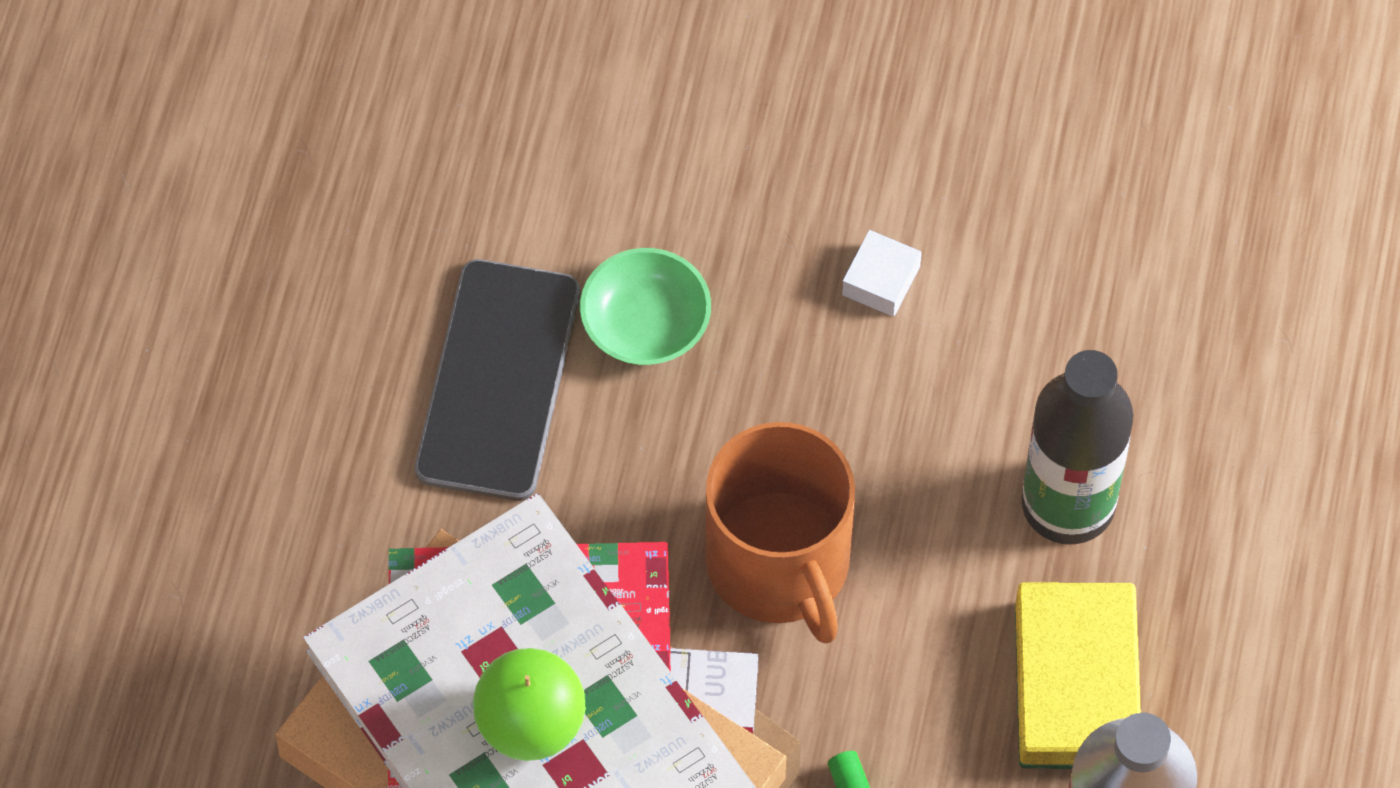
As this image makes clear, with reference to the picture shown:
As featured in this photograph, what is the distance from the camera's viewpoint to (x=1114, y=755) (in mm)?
2609

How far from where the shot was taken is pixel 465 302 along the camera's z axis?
2.90m

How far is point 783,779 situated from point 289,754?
0.28m

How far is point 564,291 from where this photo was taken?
2.91m

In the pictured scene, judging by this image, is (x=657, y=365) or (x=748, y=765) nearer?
(x=748, y=765)

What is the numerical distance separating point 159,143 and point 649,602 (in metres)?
0.49

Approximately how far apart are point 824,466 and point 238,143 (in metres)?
0.44

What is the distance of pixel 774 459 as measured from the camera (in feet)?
9.22

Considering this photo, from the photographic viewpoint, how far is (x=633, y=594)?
269.1 centimetres

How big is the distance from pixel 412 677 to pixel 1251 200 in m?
0.65

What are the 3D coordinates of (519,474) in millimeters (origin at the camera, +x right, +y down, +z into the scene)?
(-108, 48, 2852)

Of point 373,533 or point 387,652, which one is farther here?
point 373,533

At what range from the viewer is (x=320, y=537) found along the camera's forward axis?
9.326 feet

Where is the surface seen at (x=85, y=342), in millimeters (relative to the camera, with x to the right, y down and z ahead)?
(-374, -31, 2899)

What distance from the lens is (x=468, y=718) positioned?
2635mm

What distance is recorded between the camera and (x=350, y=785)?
2659 millimetres

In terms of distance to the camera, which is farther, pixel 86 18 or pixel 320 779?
pixel 86 18
